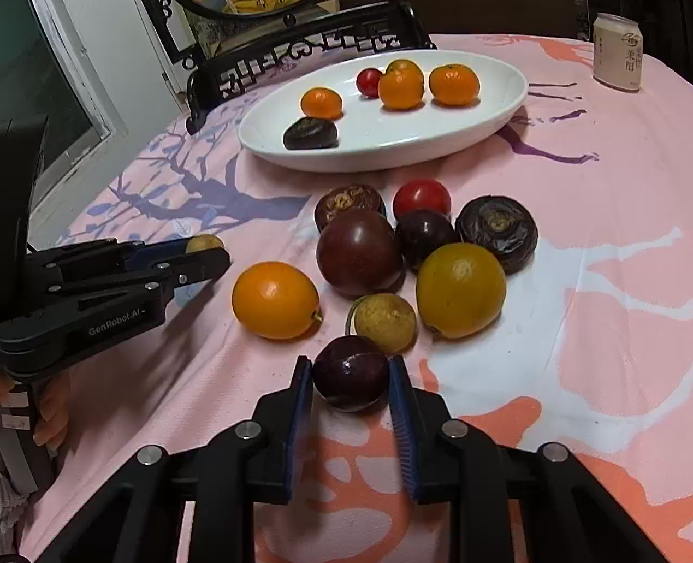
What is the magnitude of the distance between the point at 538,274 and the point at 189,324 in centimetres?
19.0

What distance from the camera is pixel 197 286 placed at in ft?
0.66

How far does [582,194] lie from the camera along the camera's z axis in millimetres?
163

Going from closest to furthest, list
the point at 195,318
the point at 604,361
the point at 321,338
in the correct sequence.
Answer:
the point at 604,361 < the point at 321,338 < the point at 195,318

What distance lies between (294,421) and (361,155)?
151 millimetres

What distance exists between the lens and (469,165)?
0.673 feet

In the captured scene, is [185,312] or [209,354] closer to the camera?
[209,354]

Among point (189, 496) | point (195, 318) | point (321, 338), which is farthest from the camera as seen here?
point (195, 318)

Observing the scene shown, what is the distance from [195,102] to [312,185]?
372 millimetres

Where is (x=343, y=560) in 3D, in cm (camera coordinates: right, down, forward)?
(-0.1, 9.7, 8.7)

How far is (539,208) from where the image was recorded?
0.548 feet

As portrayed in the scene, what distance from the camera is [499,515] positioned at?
0.05m

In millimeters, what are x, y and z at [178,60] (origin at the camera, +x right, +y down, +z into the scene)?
(-279, -363, 415)

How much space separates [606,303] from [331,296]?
0.442ft

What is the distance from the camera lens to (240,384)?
0.15 m

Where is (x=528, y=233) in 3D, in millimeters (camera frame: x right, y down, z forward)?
(83, -22, 137)

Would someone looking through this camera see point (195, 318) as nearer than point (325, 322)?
No

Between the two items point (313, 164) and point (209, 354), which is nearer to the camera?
point (209, 354)

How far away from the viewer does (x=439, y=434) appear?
0.07m

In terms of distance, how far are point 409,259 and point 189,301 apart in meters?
0.14

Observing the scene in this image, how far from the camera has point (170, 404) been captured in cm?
14.9

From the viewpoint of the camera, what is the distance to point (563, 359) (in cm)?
11.2

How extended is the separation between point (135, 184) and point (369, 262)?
0.42 meters
